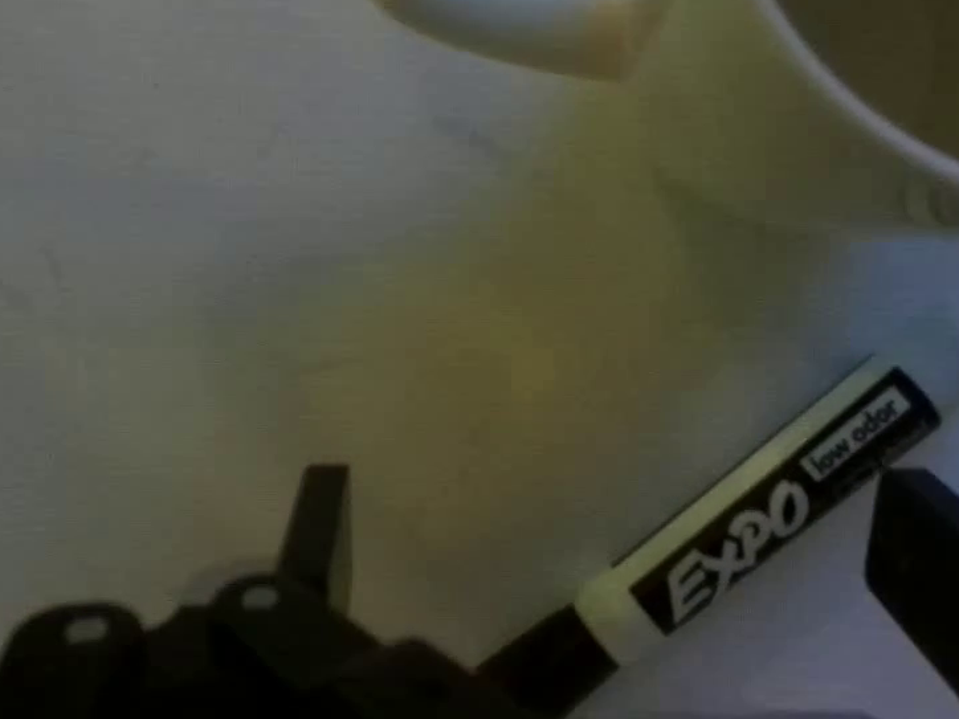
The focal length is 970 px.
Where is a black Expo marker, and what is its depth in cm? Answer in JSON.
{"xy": [865, 423], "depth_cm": 18.3}
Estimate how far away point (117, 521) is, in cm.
20.1
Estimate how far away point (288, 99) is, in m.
0.194
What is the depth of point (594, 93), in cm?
19.1
